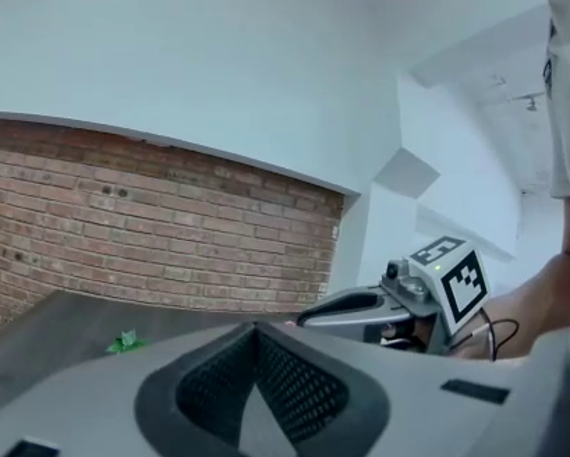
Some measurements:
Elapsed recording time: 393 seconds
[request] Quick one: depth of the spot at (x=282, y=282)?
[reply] About 102.7 cm.
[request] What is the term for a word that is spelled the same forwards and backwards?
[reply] Such a word is called a palindrome.
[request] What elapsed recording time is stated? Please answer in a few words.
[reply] 393 seconds
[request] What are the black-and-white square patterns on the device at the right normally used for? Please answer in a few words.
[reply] Visual tracking by a camera
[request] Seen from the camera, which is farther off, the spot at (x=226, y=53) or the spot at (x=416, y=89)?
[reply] The spot at (x=416, y=89).
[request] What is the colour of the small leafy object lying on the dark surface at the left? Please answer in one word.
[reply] Green
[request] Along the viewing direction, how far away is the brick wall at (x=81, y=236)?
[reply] About 60.8 cm.
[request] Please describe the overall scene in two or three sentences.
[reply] The view is from a gripper whose dark, textured fingers appear at the bottom of the image, facing a wall with a brick section below a plain white section. A second hand-held device bearing black-and-white square markers is visible on the right, beside a person's arm. A small green object lies on a dark surface at the left.
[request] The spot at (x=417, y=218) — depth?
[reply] About 142.4 cm.
